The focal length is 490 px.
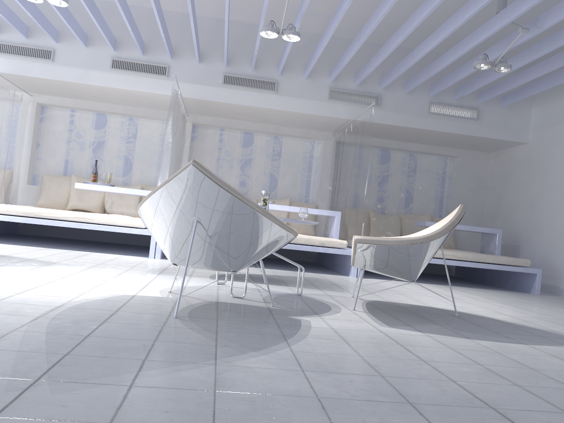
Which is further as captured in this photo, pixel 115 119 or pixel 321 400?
pixel 115 119

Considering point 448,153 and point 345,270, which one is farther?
point 448,153

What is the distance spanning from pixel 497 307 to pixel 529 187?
3.33 meters

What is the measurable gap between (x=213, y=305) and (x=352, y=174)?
12.3ft

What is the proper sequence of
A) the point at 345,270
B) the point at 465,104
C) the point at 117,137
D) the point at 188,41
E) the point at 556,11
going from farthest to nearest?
the point at 117,137, the point at 465,104, the point at 188,41, the point at 345,270, the point at 556,11

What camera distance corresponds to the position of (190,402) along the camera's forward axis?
1.25 meters

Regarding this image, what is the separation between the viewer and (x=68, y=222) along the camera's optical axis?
5065mm

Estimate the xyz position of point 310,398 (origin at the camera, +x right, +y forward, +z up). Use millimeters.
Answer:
(82, 1381, -529)

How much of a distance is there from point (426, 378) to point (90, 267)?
2967 millimetres

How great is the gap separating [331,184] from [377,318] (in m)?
4.45

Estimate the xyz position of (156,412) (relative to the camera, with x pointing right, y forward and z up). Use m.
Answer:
(-0.30, 1.17, -0.48)

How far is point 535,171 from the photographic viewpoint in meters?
6.62

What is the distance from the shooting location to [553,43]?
4709 mm

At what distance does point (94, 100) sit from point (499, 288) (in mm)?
6035

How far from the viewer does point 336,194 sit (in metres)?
6.87

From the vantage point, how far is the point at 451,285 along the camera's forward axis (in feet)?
18.9

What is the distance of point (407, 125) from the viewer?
6.61m

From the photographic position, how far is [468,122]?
22.0 feet

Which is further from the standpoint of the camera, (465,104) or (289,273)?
(465,104)

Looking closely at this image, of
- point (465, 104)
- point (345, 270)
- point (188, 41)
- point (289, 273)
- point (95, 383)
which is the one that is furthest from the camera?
point (465, 104)

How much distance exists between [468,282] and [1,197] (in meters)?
6.24

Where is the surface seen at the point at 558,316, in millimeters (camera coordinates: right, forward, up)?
(2188, 3862, -830)

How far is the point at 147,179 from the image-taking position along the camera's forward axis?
7.34m
